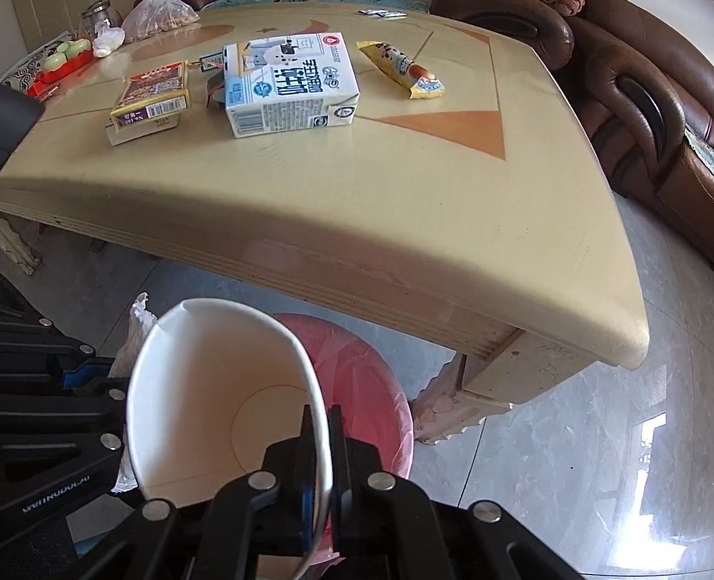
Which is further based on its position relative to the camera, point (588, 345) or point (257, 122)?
point (257, 122)

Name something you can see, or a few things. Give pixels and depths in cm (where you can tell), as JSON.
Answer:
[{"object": "milk carton", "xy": [290, 86], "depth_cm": 18.3}, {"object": "cream table", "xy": [381, 177], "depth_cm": 19.7}, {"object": "card box", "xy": [152, 95], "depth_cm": 18.3}, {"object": "snack wrapper", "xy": [403, 68], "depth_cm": 26.2}, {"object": "plastic bag", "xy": [160, 10]}, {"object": "red paper cup", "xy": [215, 398], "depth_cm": 12.0}]

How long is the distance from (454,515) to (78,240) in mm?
1129

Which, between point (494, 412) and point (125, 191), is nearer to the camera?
point (125, 191)

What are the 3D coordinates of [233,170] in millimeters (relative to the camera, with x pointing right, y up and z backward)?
(-76, 78, -195)

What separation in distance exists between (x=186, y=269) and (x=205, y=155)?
590 mm

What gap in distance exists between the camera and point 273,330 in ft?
0.306

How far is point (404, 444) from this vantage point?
0.959 ft

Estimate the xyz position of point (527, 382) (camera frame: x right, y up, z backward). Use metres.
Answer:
(0.146, -0.073, -0.252)

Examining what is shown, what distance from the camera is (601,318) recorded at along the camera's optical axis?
0.519 feet

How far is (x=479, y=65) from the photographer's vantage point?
36.8cm

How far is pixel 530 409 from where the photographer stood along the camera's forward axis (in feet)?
1.940

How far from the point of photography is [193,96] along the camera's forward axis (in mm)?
264

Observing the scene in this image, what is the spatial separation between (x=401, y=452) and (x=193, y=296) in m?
0.574

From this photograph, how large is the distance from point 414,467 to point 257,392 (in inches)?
19.32

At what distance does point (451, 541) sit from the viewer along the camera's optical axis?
2.43 inches

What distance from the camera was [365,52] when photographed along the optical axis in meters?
0.290

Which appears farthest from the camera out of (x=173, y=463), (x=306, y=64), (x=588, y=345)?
(x=306, y=64)
